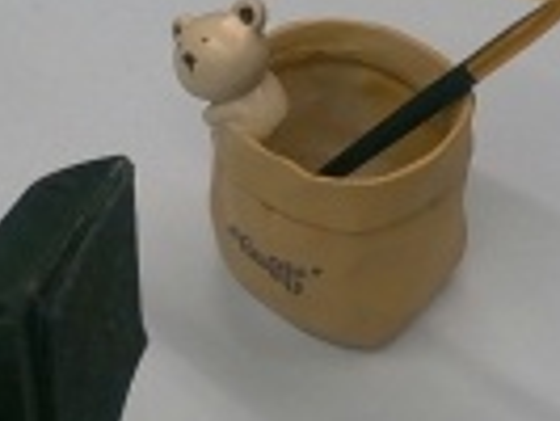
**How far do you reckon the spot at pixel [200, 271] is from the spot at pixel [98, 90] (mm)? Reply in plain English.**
About 117 mm.

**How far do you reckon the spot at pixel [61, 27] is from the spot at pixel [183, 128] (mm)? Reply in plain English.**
About 100 mm.

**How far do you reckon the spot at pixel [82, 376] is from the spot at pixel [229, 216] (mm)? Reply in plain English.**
About 207 mm.

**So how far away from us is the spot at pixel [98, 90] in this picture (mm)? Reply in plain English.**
I'd say 401 mm.

